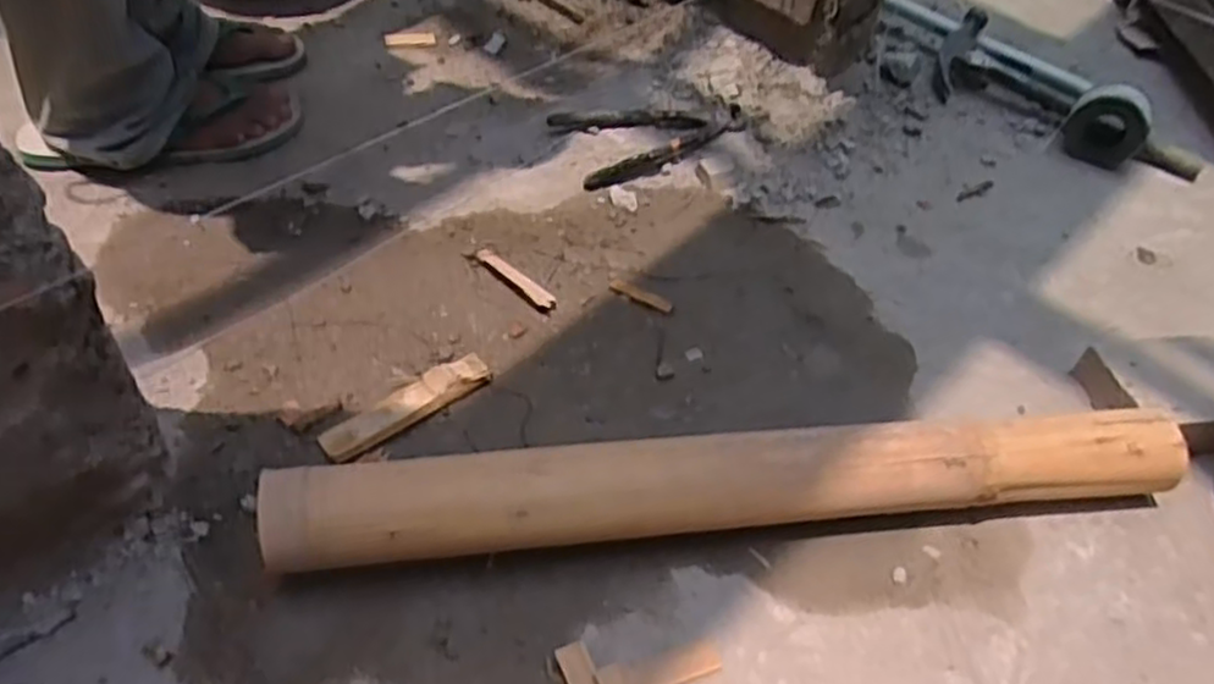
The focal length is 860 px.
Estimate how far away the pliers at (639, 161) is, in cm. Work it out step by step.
Edge pixels: (547, 125), (743, 115)
Real span across the view ≈ 21.7 cm
Span in pixels = √((743 - 547)² + (125 - 115)²) = 196 px
Depth = focal length × real span / span in pixels = 860 × 21.7 / 196 = 95.2 cm
